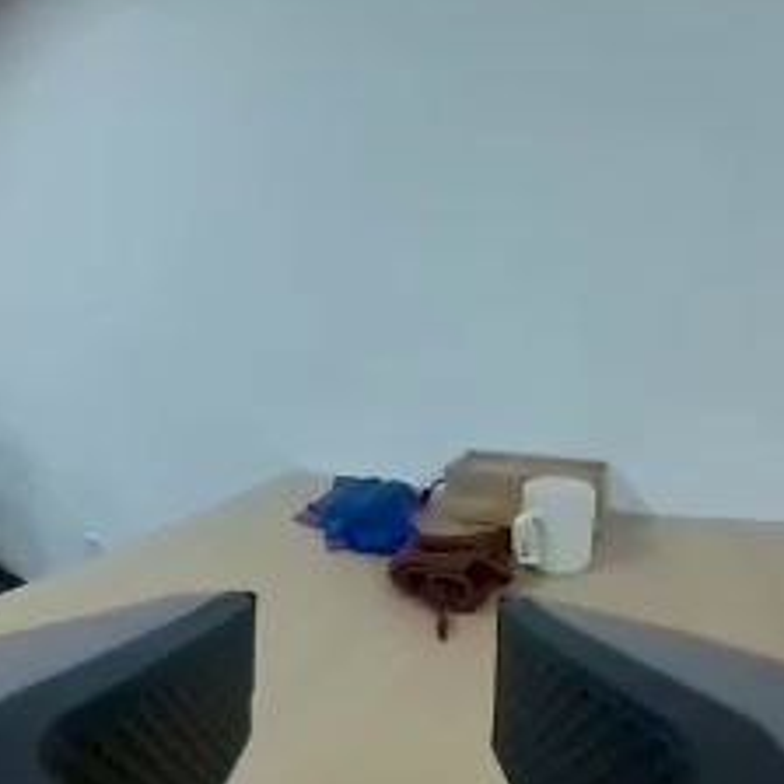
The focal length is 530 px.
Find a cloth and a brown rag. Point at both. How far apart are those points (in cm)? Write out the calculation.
Cloth: at (369, 516), depth ≈ 69.4 cm
Brown rag: at (460, 572), depth ≈ 52.2 cm
Gap in the image plane ≈ 9.5 cm
Depth gap = 69.4 - 52.2 = 17.2 cm
Straight-line distance = √(gap in the image plane² + depth gap²) = √(9.5² + 17.2²) = 19.6 cm
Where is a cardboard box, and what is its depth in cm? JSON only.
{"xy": [484, 484], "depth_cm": 73.8}
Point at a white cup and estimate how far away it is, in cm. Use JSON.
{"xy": [554, 526], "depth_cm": 57.7}
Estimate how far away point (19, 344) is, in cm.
156.9
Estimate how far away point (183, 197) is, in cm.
112.4
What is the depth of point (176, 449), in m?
1.223
